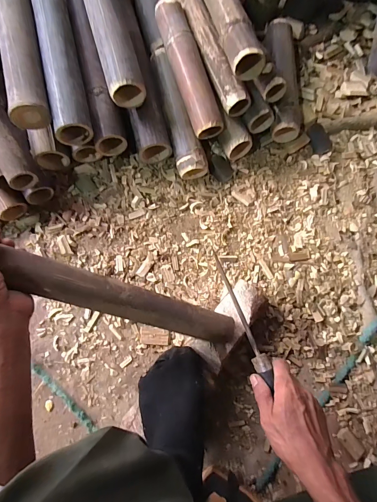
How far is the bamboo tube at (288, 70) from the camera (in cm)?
64.8
